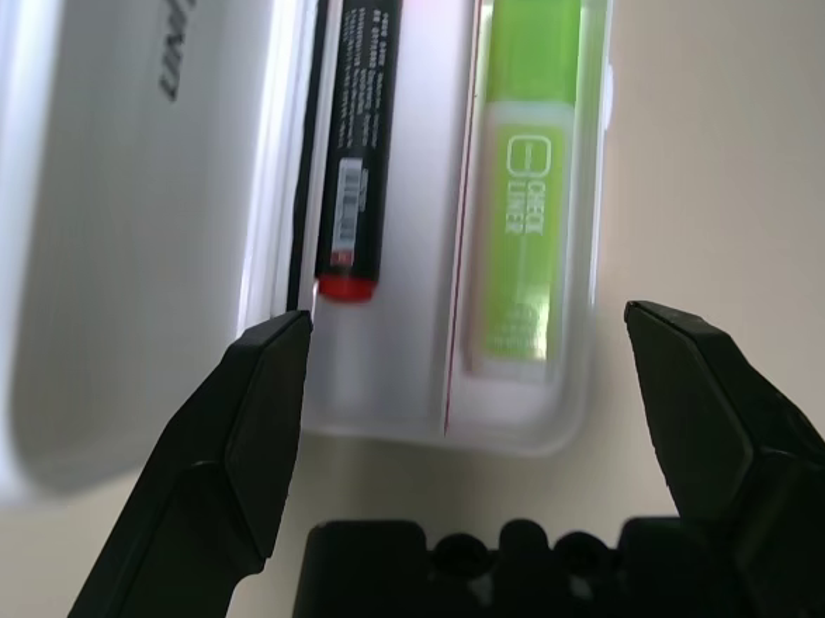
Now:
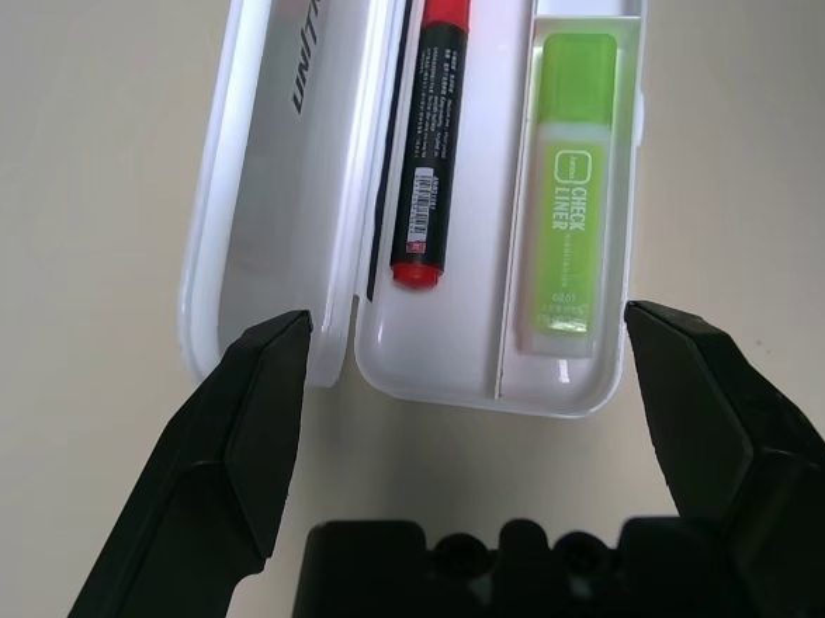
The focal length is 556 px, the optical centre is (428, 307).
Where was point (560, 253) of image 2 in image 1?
[514, 262]
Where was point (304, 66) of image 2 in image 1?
[176, 39]
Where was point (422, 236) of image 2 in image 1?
[349, 245]
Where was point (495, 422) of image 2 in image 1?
[442, 458]
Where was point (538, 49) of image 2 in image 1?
[488, 9]
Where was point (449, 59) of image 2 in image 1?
[378, 23]
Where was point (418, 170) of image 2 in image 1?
[343, 162]
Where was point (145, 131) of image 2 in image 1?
hidden
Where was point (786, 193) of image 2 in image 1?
[775, 183]
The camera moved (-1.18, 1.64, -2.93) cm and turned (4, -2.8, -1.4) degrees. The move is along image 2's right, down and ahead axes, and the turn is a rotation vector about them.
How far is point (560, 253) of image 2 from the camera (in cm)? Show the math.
Match in image 1: (514, 262)
Lens distortion: small
Corrected for the turn = (514, 262) rotated by (-4, 2.8, 1.4) degrees = (542, 303)
Disparity in y = 303 − 253 = 50 px
Pixels from centre = 303 − 307 = -4 px
Depth = (focal length × move down − pixels from centre × move ahead) ÷ disparity = (556 × 1.64 − (-4) × (-2.93)) ÷ 50 = (911.84 − 11.72) ÷ 50 = 900.12 ÷ 50 = 18.0 cm
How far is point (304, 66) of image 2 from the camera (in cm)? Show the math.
Match in image 1: (176, 39)
Lens distortion: small
Corrected for the turn = (176, 39) rotated by (-4, 2.8, 1.4) degrees = (221, 85)
Disparity in x = 221 − 304 = -83 px
Pixels from centre = 221 − 428 = -207 px
Depth = (focal length × move right − pixels from centre × move ahead) ÷ disparity = (556 × (-1.18) − (-207) × (-2.93)) ÷ (-83) = (-656.08 − 606.51) ÷ (-83) = -1262.59 ÷ (-83) = 15.2 cm
